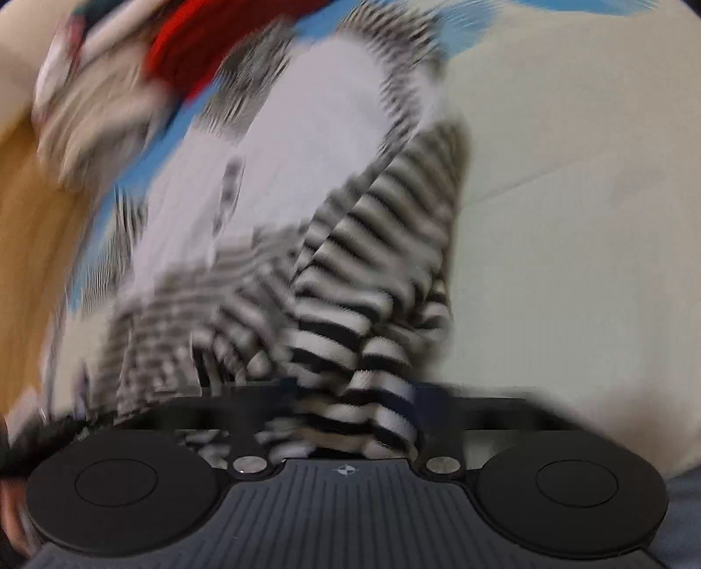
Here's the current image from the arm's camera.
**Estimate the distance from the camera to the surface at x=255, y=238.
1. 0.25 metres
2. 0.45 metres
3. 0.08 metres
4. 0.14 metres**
1

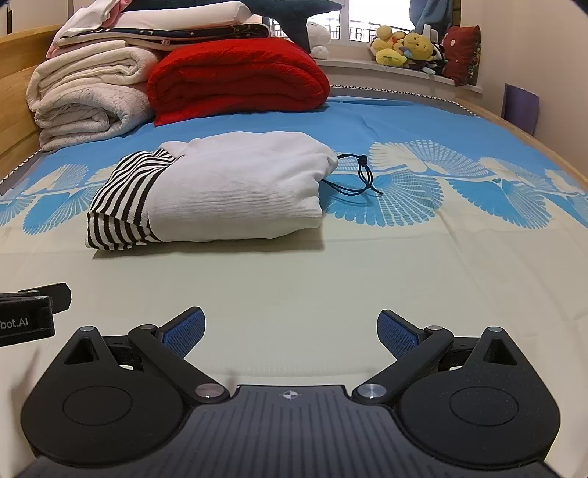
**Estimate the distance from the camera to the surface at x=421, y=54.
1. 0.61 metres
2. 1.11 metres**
2

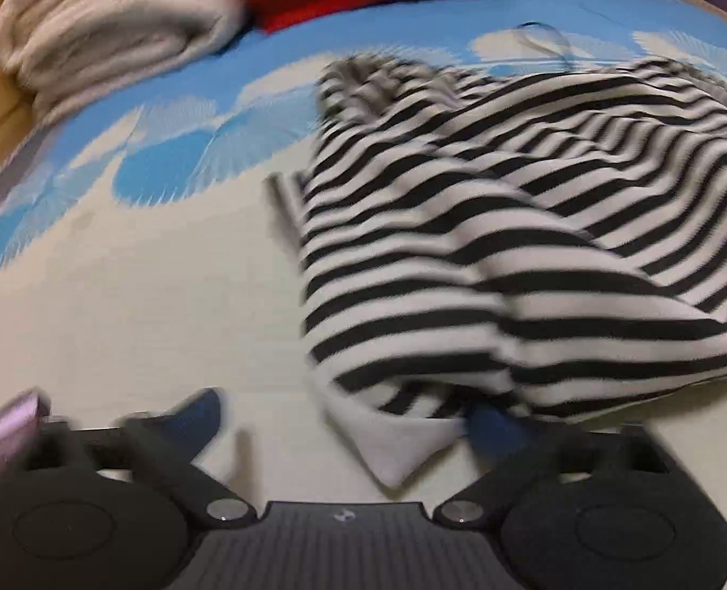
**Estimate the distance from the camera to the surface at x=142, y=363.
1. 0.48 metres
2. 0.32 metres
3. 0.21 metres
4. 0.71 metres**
3

